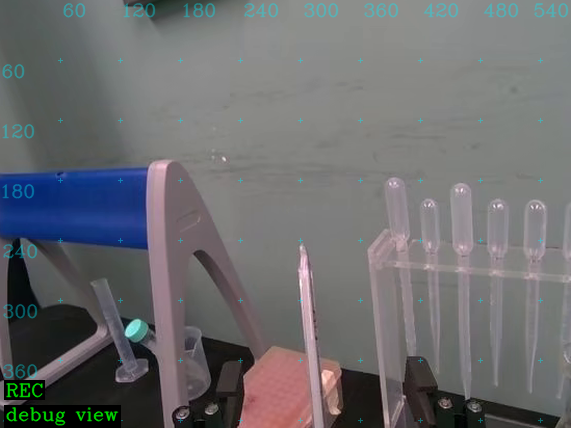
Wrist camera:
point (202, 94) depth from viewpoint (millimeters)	763
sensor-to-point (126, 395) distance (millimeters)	486
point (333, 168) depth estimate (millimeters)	671
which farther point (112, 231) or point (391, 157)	point (391, 157)
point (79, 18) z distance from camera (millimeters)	855
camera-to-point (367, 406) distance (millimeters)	399
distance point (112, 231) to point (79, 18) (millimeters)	691
